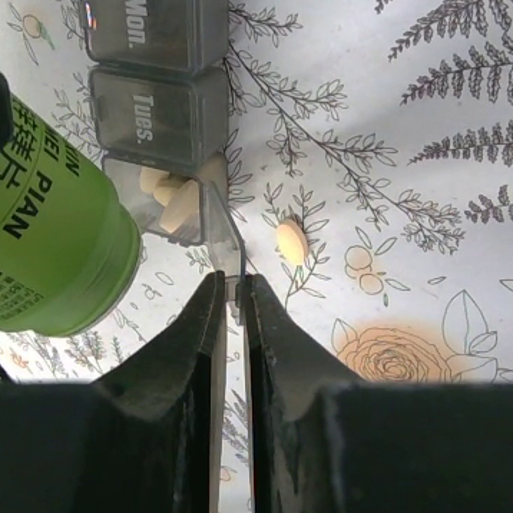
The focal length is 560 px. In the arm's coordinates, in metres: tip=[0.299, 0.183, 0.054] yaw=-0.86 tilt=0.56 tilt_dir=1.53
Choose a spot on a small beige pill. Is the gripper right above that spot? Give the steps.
Small beige pill: pixel (293, 240)
Going straight down, the gripper lands at: (295, 210)
Error right in the image ≈ 0.000 m
Error up in the image ≈ -0.011 m
Image right, in the arm's axes = (cos(yaw), sin(yaw)) = (cos(-0.86), sin(-0.86)) = (0.652, -0.758)
Image up, in the arm's axes = (-sin(yaw), cos(yaw)) = (0.758, 0.652)
Move = error right × image right + error up × image up = 0.000 × (0.652, -0.758) + (-0.011) × (0.758, 0.652) = (-0.008, -0.007) m
Goal = tip + move = (0.299, 0.183) + (-0.008, -0.007) = (0.291, 0.176) m
Length of the move = √((-0.008)² + (-0.007)²) = 0.011 m
Lined up (within 0.02 m)? 0.011 < 0.02, so yes
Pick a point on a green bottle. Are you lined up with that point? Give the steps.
Green bottle: pixel (35, 250)
Going straight down, the gripper lands at: (295, 210)
Error right in the image ≈ -0.032 m
Error up in the image ≈ 0.023 m (measured parallel to the ground, though from here the point appears below the landing spot)
Image right, in the arm's axes = (cos(yaw), sin(yaw)) = (cos(-0.86), sin(-0.86)) = (0.652, -0.758)
Image up, in the arm's axes = (-sin(yaw), cos(yaw)) = (0.758, 0.652)
Move = error right × image right + error up × image up = -0.032 × (0.652, -0.758) + 0.023 × (0.758, 0.652) = (-0.003, 0.039) m
Goal = tip + move = (0.299, 0.183) + (-0.003, 0.039) = (0.296, 0.222) m
Length of the move = √((-0.003)² + 0.039²) = 0.039 m
Lined up (within 0.02 m)? 0.039 ≥ 0.02, so no
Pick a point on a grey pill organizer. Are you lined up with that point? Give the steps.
Grey pill organizer: pixel (155, 16)
Going straight down, the gripper lands at: (295, 210)
Error right in the image ≈ -0.034 m
Error up in the image ≈ 0.063 m
Image right, in the arm's axes = (cos(yaw), sin(yaw)) = (cos(-0.86), sin(-0.86)) = (0.652, -0.758)
Image up, in the arm's axes = (-sin(yaw), cos(yaw)) = (0.758, 0.652)
Move = error right × image right + error up × image up = -0.034 × (0.652, -0.758) + 0.063 × (0.758, 0.652) = (0.026, 0.067) m
Goal = tip + move = (0.299, 0.183) + (0.026, 0.067) = (0.325, 0.250) m
Length of the move = √(0.026² + 0.067²) = 0.072 m
Lined up (within 0.02 m)? 0.072 ≥ 0.02, so no
